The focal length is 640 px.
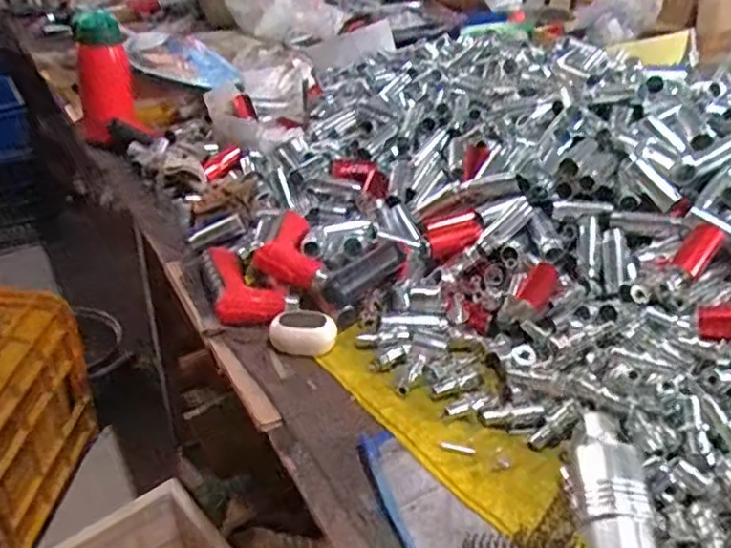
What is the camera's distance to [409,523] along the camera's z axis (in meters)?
0.473

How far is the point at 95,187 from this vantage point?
198.4cm

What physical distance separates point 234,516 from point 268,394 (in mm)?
586

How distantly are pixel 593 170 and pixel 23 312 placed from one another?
0.886 metres

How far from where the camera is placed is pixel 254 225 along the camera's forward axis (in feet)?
2.551

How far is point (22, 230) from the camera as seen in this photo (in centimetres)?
178.6

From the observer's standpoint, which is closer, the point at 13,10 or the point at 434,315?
the point at 434,315

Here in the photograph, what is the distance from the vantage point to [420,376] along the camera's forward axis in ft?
1.952

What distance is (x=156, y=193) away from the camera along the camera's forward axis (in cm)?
88.6

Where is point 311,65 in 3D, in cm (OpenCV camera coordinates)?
(-9.9, -37.7, 116.5)

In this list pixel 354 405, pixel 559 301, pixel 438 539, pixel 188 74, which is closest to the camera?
pixel 438 539

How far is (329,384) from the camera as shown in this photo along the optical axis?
601mm

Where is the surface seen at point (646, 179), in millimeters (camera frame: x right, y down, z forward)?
(295, -99, 676)

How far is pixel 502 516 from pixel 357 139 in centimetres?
58.3

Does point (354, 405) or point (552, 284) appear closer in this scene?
point (354, 405)

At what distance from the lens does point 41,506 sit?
1.042m

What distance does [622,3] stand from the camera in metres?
1.504

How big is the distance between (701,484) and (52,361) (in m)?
0.947

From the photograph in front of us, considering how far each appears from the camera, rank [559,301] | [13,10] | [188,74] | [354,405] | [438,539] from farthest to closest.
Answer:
[13,10] → [188,74] → [559,301] → [354,405] → [438,539]

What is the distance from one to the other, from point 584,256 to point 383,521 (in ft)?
1.217

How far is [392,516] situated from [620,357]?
0.765ft

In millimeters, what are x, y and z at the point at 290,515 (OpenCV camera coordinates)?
(-120, 383, 1024)

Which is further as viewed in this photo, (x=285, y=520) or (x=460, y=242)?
(x=285, y=520)
